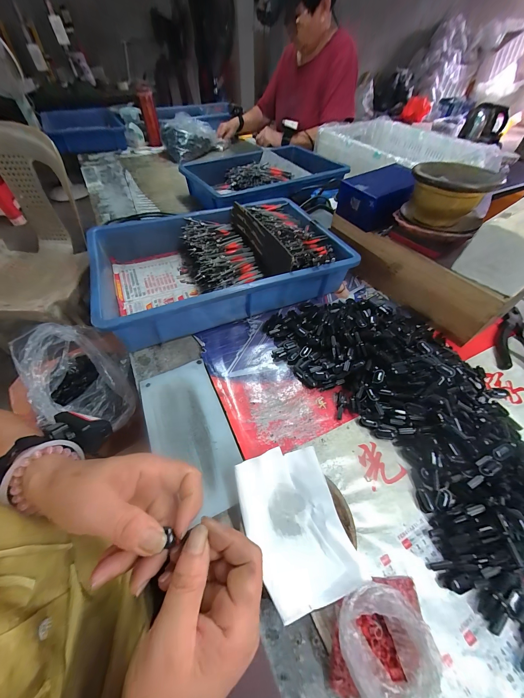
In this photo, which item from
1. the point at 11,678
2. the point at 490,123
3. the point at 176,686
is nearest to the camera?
the point at 176,686

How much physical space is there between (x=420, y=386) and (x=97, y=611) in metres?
0.427

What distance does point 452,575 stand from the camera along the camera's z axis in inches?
9.20

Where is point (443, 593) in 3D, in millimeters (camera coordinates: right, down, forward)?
(167, 225, 232)

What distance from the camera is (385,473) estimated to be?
296 millimetres

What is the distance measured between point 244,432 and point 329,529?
0.134 m

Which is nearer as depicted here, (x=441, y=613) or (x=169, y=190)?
(x=441, y=613)

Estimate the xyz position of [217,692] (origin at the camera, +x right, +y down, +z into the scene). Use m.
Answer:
(-0.024, 0.188, 0.138)

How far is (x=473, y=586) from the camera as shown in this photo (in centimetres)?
23.0

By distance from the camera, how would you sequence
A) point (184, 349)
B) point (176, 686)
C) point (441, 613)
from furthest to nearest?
point (184, 349)
point (441, 613)
point (176, 686)

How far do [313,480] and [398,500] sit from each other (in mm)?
99

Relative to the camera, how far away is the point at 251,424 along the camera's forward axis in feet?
1.073

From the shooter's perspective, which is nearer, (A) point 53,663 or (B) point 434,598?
(A) point 53,663

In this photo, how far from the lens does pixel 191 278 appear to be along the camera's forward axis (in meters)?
0.516

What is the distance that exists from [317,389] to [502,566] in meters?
0.239

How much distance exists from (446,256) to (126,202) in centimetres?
84.7

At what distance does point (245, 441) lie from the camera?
312mm

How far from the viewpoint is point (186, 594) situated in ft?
0.504

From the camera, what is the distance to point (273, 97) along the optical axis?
3.649 ft

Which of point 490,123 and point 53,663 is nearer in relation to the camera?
point 53,663

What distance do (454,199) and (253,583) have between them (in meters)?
0.501

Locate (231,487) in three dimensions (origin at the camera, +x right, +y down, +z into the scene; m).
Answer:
(-0.034, 0.154, 0.281)

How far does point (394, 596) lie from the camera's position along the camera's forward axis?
0.668 ft
